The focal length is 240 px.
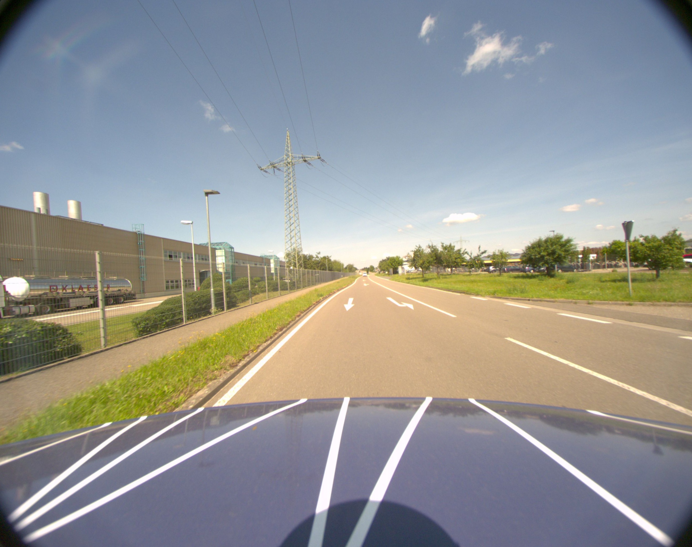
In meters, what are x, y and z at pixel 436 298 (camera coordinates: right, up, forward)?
(5.37, -1.37, 14.69)

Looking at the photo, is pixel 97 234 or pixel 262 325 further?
pixel 97 234

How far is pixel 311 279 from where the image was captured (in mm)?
30221

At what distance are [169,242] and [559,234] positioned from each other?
186 ft

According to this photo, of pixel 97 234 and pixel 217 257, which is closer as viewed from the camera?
pixel 97 234

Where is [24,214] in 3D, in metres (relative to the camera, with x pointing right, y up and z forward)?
(-32.26, 6.11, 24.30)

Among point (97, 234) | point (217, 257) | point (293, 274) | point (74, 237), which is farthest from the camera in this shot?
point (217, 257)

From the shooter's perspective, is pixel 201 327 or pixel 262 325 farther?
pixel 201 327

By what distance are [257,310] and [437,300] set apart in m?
9.73

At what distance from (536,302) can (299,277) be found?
18463 mm

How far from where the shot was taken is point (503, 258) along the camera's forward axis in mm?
29949

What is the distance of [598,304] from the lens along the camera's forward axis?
9.33 metres

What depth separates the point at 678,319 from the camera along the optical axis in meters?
7.07

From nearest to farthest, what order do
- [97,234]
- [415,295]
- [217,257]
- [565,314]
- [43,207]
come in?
[565,314], [415,295], [97,234], [43,207], [217,257]

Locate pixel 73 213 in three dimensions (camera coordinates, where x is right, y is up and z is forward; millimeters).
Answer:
(-43308, 9943, 38369)

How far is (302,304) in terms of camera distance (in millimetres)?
11846

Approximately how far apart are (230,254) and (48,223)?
35.2 metres

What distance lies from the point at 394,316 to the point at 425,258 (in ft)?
90.6

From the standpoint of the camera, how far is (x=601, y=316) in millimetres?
8055

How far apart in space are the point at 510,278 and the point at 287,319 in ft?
85.7

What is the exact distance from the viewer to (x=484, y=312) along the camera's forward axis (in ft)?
31.9

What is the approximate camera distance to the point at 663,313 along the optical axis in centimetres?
777

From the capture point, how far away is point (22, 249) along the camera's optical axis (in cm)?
2394
